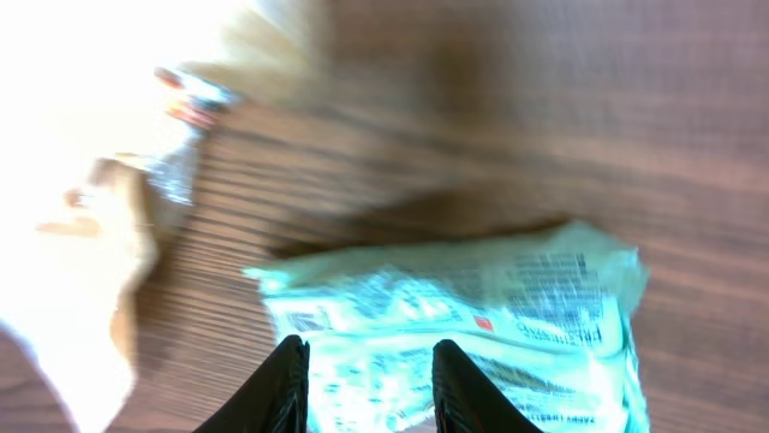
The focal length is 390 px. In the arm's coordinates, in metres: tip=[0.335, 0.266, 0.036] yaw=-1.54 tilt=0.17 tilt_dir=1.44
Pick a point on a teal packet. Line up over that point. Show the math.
Teal packet: at (530, 296)
Spot straight below the gripper: (393, 301)
Offset right in the picture ≈ 0.038 m
Offset up in the picture ≈ 0.008 m
Picture right, in the arm's axes = (cos(yaw), sin(yaw)) = (cos(-1.54), sin(-1.54)) = (0.031, -1.000)
Picture up, in the arm's axes = (-sin(yaw), cos(yaw)) = (1.000, 0.031)
Move = offset right · picture right + offset up · picture up = 0.038 · (0.031, -1.000) + 0.008 · (1.000, 0.031) = (0.009, -0.038) m
New position = tip + move = (0.335, 0.266) + (0.009, -0.038) = (0.344, 0.228) m
Length of the move = √(0.009² + (-0.038)²) = 0.039 m
Lined up to begin with (within 0.02 m)? 0.039 ≥ 0.02, so no
